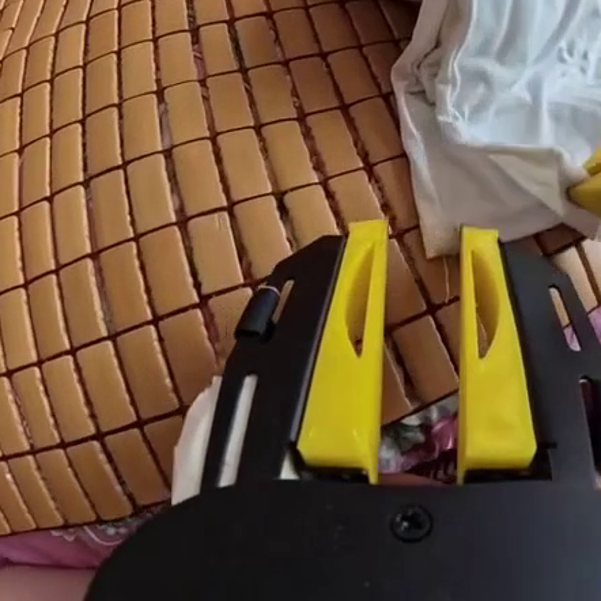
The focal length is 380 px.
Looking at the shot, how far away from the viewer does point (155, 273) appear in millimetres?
167

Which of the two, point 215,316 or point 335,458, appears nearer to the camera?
point 335,458

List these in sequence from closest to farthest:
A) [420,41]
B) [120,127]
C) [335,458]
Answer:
[335,458] < [420,41] < [120,127]

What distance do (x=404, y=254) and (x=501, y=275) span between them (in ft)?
0.26

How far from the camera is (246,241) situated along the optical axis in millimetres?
169

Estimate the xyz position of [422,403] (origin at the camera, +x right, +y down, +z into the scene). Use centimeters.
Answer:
(5.0, 4.6, 15.9)

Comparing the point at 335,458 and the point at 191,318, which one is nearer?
the point at 335,458

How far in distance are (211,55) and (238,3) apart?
0.04 metres

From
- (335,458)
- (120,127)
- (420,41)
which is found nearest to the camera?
(335,458)

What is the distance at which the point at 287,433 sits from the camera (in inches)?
2.85

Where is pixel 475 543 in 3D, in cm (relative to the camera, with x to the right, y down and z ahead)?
(2.1, 3.6, 4.6)

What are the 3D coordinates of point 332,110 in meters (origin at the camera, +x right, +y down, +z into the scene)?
(0.012, -0.094, 0.178)

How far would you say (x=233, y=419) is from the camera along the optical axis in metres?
0.08

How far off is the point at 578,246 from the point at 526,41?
0.382 ft

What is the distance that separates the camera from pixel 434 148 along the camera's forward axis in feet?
0.53

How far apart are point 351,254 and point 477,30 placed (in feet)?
0.45

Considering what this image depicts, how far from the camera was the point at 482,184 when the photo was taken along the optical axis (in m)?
0.15

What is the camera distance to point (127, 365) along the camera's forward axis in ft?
0.54

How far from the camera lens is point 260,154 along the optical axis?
0.17m

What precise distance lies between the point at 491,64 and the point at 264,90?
119 mm

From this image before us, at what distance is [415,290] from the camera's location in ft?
0.54

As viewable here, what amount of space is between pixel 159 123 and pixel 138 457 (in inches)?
5.95
